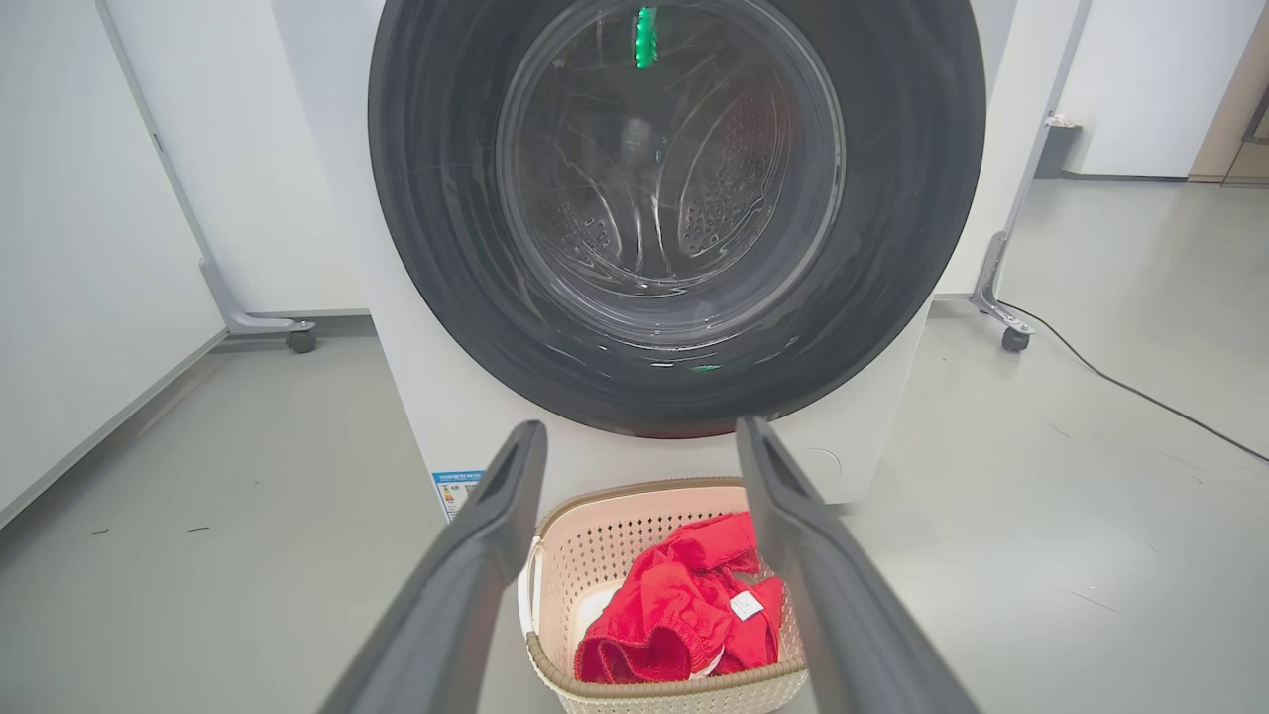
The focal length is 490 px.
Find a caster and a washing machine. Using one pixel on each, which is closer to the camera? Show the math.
Caster: pixel (301, 343), depth ≈ 108.6 cm
Washing machine: pixel (654, 184), depth ≈ 46.1 cm
Comparison: 46.1 < 108.6
Closer to the camera: washing machine
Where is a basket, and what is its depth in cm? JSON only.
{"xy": [610, 524], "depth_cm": 53.4}
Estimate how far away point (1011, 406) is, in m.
0.87
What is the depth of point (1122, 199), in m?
2.29
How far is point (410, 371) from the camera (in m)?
0.50
